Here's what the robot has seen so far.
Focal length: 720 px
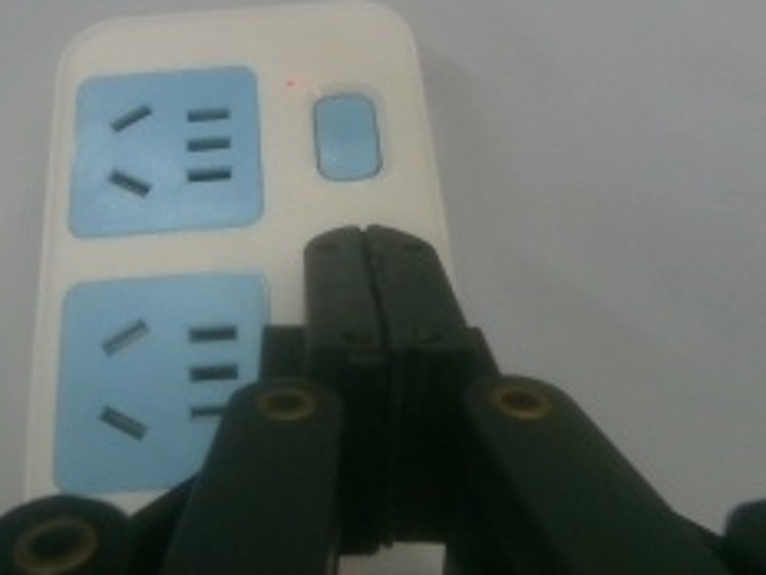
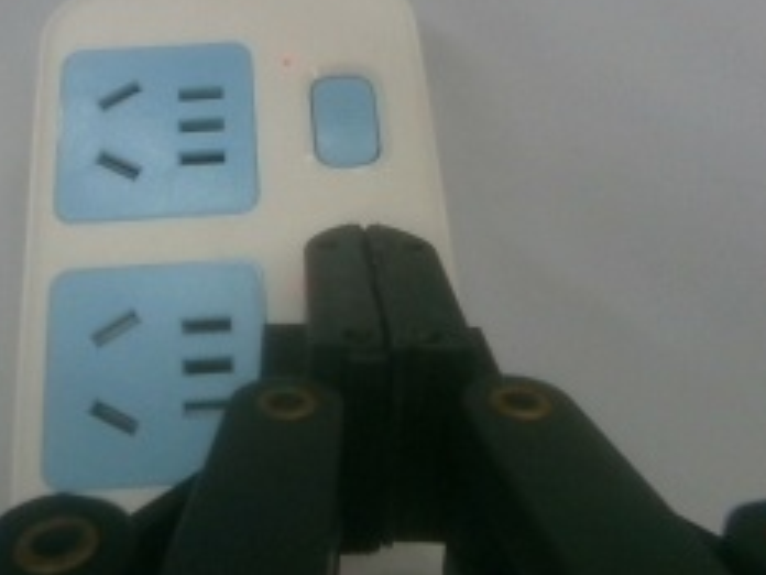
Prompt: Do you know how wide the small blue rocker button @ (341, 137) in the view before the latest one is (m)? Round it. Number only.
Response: 0.01

